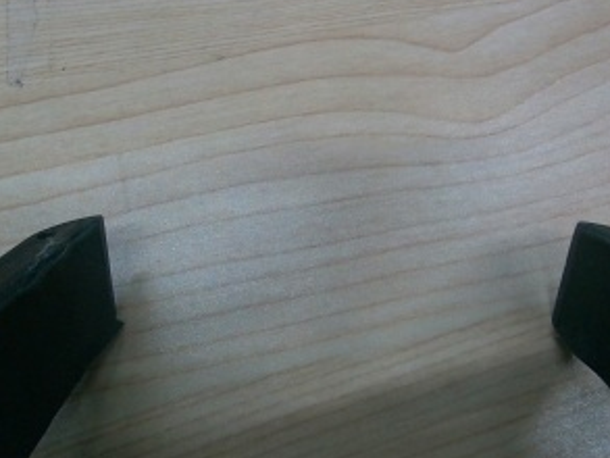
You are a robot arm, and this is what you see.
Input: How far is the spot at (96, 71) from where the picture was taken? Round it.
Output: ~5 inches
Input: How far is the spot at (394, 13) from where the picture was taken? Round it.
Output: ~5 inches
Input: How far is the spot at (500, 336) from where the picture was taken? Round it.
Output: ~4 inches
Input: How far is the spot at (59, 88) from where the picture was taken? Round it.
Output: ~5 inches
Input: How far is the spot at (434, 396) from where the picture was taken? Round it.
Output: ~4 inches
